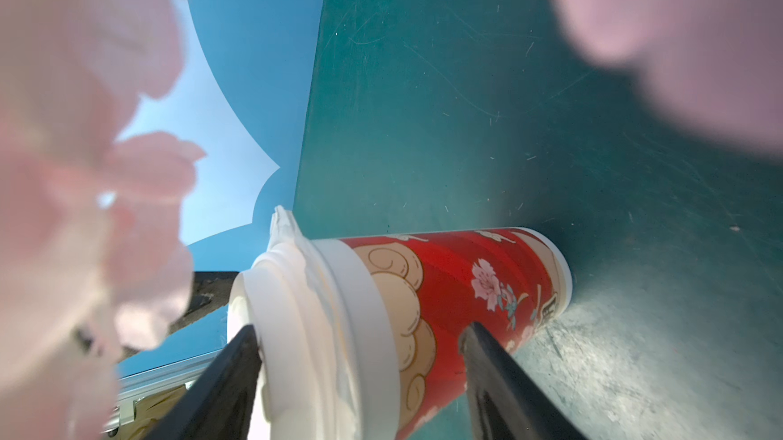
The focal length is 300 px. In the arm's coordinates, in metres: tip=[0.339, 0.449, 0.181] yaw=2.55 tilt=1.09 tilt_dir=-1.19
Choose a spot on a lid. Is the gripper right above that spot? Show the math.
Lid: at (278, 308)
Going straight down, the gripper lands at: (353, 353)
Gap right in the picture ≈ -0.009 m
Gap up in the picture ≈ 0.014 m
Picture right, in the arm's axes = (cos(yaw), sin(yaw)) = (cos(2.55), sin(2.55)) = (-0.830, 0.558)
Picture up, in the arm's axes = (-sin(yaw), cos(yaw)) = (-0.558, -0.830)
Move = gap right × picture right + gap up × picture up = -0.009 × (-0.830, 0.558) + 0.014 × (-0.558, -0.830) = (0.000, -0.017) m
Goal = tip + move = (0.339, 0.449) + (0.000, -0.017) = (0.339, 0.432) m
Length of the move = √(0.000² + (-0.017)²) = 0.017 m
Lined up (within 0.02 m)? 0.017 < 0.02, so yes
